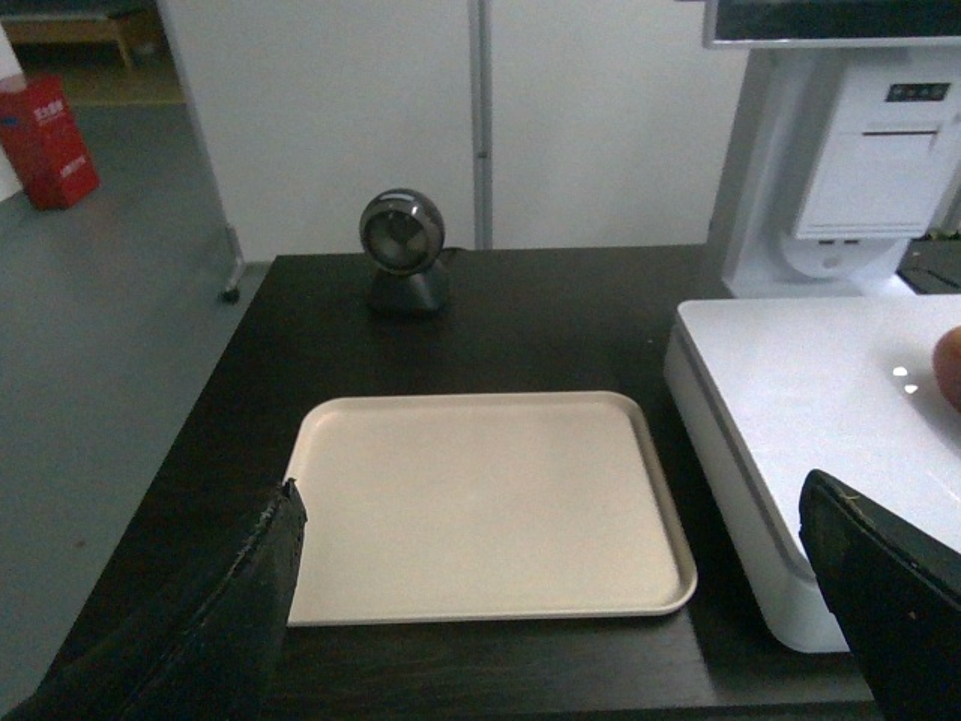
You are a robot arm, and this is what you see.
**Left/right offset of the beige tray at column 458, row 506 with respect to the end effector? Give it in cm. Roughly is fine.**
Maybe 3 cm left.

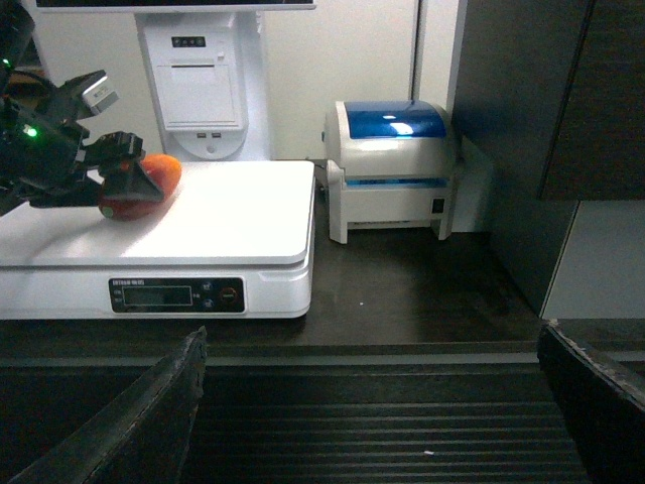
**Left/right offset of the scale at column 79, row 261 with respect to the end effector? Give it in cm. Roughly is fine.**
Maybe 25 cm left.

